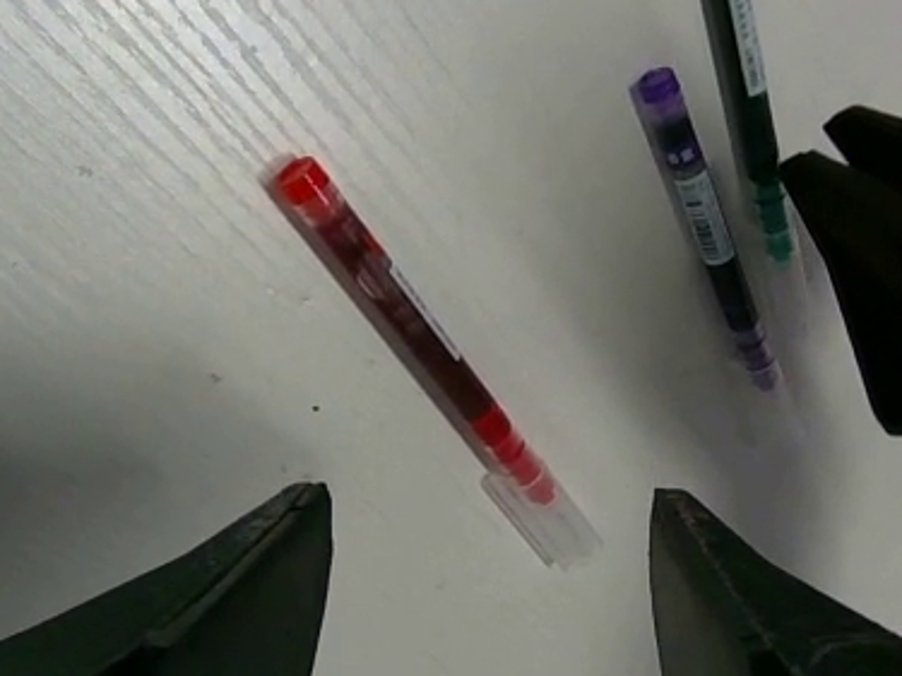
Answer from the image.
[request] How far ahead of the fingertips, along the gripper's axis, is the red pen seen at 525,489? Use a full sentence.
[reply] Counting only the direction the gripper points, the red pen seen at 525,489 is ahead of the jaw tips by 58 mm.
